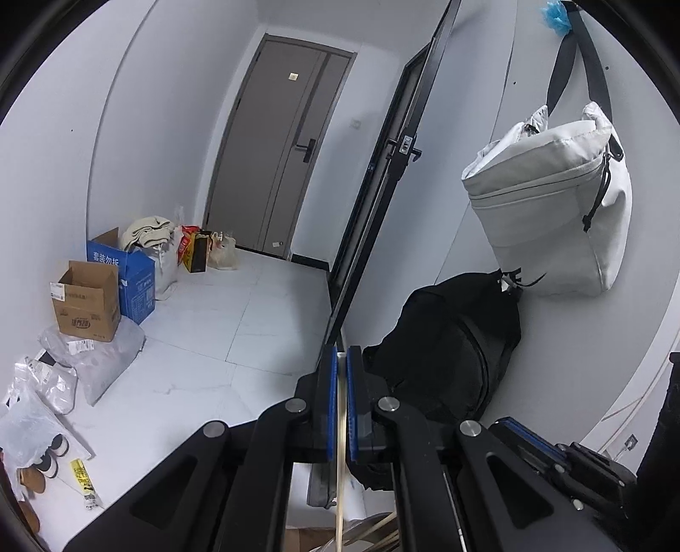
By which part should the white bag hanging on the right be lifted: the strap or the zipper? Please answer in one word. Strap
Q: distance between the grey door at column 276, row 161 and the black backpack at column 451, row 348? Roughly is fine. Reply in plain English. Close to 2.1 m.
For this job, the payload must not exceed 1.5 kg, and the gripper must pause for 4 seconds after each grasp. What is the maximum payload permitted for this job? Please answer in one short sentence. The maximum permitted payload is 1.5 kg.
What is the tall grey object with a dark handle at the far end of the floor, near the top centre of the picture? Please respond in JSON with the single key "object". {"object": "door"}
Tell me the distance between the camera and the point at column 218, row 91. Roughly is fine. Reply in plain English. Around 1.4 m.
Estimate the distance between the camera and the white bag at column 553, row 212. Roughly is fine. Reply in plain English. Estimated at 0.2 m.
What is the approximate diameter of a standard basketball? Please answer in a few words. About 24 centimetres
Between the black backpack at column 451, row 348 and the grey door at column 276, row 161, which is further from where the shot was taken? Reply in plain English. The grey door is farther.
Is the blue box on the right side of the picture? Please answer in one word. No
